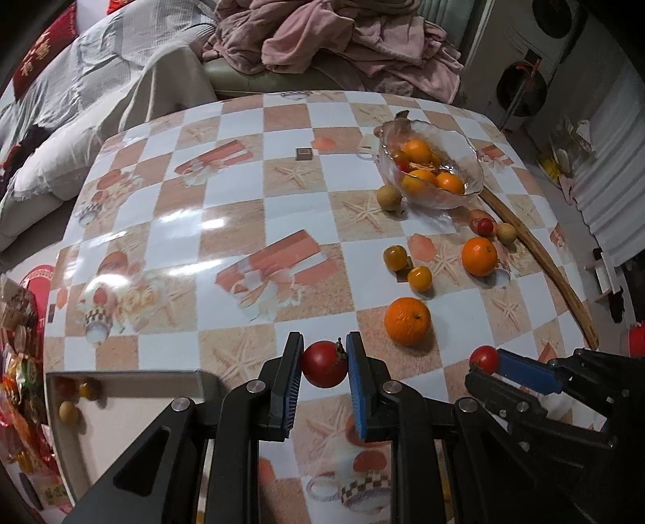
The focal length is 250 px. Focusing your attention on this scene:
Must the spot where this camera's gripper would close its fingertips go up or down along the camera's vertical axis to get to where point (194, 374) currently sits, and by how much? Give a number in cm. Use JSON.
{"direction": "down", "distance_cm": 3.2}

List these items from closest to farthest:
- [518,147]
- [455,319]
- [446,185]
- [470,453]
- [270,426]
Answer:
[470,453] → [270,426] → [455,319] → [446,185] → [518,147]

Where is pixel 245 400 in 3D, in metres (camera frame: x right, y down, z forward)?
(-0.026, 0.041, 0.071)

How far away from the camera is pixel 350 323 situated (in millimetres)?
195

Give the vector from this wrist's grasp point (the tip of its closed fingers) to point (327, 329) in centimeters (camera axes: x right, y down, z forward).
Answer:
(0.2, 0.8, 6.1)

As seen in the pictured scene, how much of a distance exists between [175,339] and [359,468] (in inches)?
7.15

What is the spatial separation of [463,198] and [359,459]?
24.7 centimetres

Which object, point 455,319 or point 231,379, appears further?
point 455,319

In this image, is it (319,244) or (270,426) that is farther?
(319,244)

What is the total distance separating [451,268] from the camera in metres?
0.221

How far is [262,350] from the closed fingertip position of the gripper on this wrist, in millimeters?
74

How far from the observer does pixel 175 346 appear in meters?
0.176

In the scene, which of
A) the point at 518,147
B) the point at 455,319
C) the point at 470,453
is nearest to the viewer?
the point at 470,453

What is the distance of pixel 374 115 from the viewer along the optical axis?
31.4 cm

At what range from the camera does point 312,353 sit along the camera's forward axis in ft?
0.368

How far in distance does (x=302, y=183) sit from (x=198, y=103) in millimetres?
719

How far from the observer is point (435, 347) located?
190mm

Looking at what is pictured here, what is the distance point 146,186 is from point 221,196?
121mm

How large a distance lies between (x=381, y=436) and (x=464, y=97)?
3.097 ft

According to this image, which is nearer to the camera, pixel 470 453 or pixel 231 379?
pixel 470 453

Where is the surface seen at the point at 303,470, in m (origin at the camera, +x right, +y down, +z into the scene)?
(-0.016, 0.147, 0.145)

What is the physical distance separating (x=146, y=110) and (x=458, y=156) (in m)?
0.933

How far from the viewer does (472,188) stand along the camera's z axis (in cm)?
22.5

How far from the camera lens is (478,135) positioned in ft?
1.087

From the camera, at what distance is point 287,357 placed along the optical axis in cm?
9.6

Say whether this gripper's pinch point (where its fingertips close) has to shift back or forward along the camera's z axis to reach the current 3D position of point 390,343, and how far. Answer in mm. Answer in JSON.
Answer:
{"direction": "forward", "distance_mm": 60}

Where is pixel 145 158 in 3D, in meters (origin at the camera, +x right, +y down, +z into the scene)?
(-0.263, -0.171, 0.264)
